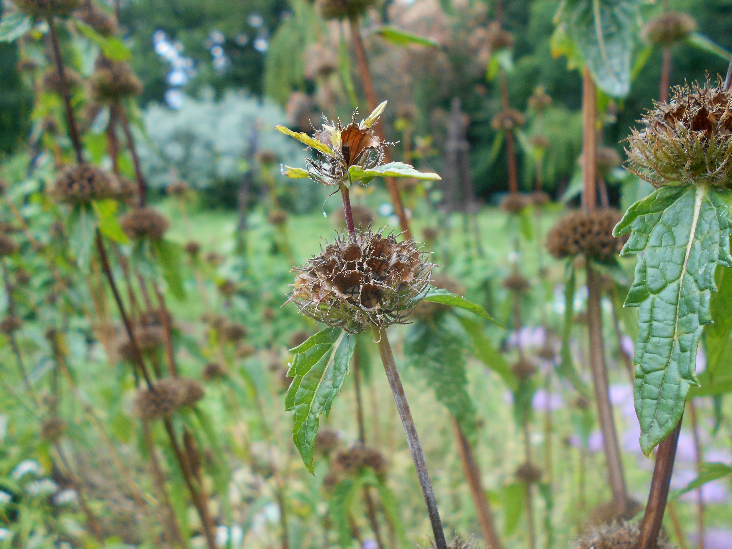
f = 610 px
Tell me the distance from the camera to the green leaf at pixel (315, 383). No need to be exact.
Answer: The green leaf at pixel (315, 383) sits about 0.17 m away.
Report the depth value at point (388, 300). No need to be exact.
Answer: About 0.17 m from the camera.
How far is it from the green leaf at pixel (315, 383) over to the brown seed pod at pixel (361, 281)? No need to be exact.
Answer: ~0.03 m
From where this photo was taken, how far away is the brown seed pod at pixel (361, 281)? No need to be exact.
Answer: 0.16 m, roughly.
